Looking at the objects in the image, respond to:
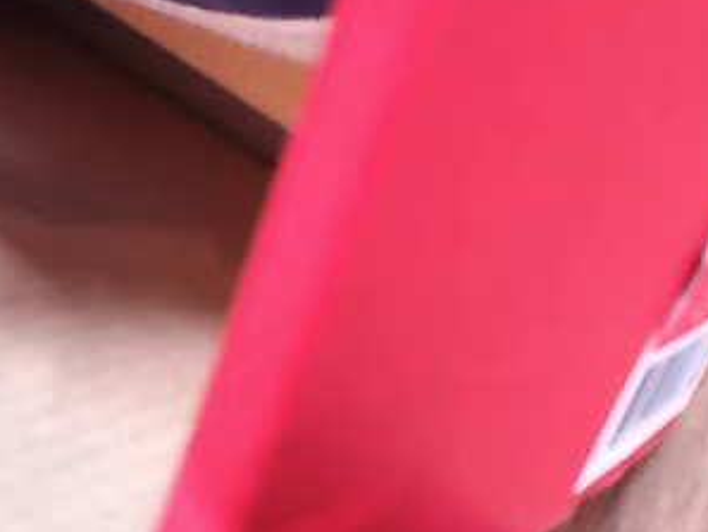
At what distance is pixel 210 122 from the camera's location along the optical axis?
21.4 cm

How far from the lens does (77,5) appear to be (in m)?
0.23

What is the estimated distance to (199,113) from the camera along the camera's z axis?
21.6 centimetres

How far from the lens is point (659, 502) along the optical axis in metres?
0.17

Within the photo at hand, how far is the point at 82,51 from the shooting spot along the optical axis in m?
0.22

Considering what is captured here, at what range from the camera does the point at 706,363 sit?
162 millimetres
